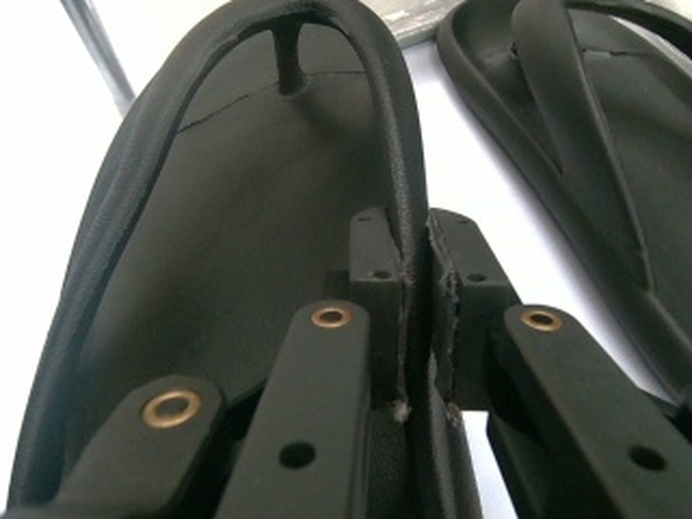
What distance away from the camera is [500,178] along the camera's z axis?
23.2 centimetres

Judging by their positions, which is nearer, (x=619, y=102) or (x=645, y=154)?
(x=645, y=154)

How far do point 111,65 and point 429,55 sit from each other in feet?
0.58

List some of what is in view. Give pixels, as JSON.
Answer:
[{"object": "black flip-flop", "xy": [245, 217]}]

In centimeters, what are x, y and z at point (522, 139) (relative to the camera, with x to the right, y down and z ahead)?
(8.3, -5.6, 21.5)

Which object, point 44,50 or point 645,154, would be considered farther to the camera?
point 44,50

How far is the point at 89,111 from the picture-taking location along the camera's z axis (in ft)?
0.92

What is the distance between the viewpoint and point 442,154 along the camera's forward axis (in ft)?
0.80

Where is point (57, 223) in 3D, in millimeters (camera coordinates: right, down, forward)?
(-138, -17, 235)

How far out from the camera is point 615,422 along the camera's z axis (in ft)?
0.17

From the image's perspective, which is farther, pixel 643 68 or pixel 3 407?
pixel 643 68

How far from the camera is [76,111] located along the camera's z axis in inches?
11.08

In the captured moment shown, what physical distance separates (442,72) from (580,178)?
13.2 cm

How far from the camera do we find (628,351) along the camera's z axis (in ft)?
0.59

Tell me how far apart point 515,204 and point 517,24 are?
0.08 m

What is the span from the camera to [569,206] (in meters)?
0.19

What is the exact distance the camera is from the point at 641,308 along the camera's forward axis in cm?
16.4
